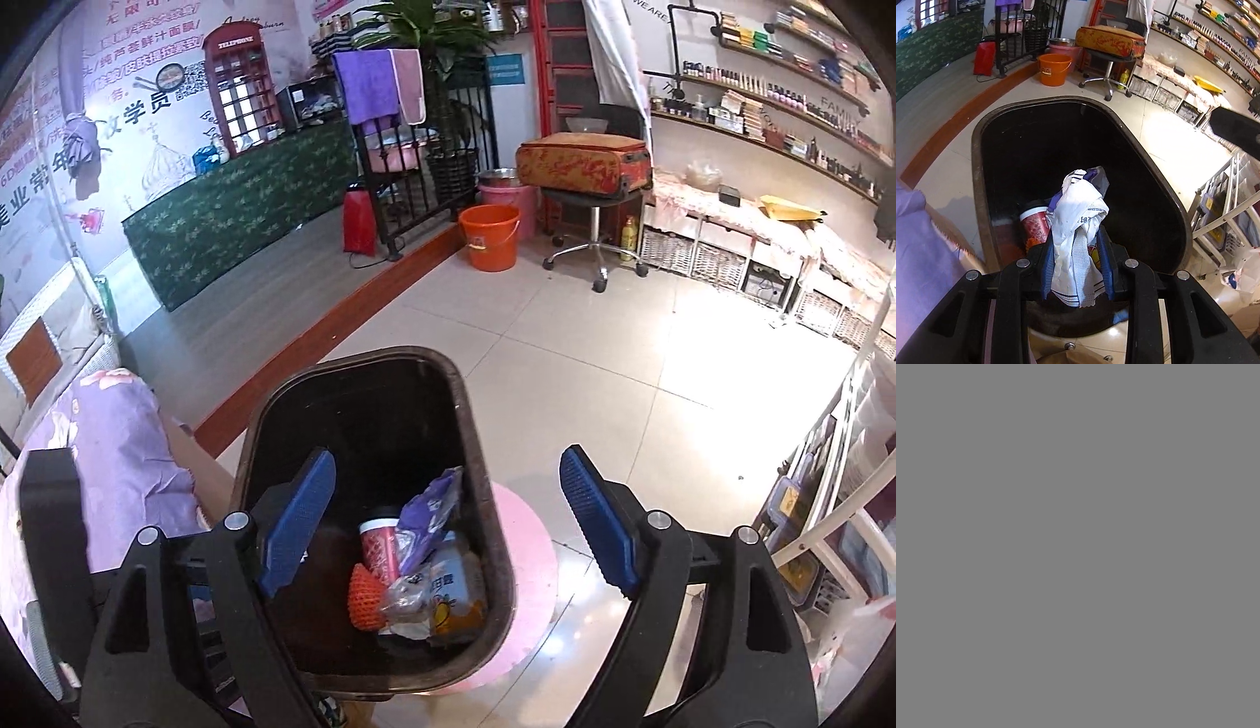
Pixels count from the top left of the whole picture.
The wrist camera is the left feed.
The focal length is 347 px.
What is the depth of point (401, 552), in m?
0.395
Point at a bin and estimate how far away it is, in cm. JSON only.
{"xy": [269, 415], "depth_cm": 30.9}
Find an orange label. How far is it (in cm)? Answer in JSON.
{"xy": [457, 594], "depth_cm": 29.9}
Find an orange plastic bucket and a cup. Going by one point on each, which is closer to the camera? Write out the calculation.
Orange plastic bucket: at (490, 236), depth ≈ 148.0 cm
Cup: at (381, 549), depth ≈ 40.1 cm
Depths: 40.1 < 148.0
Closer to the camera: cup
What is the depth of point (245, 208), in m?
1.937
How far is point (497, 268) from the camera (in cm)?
160.7
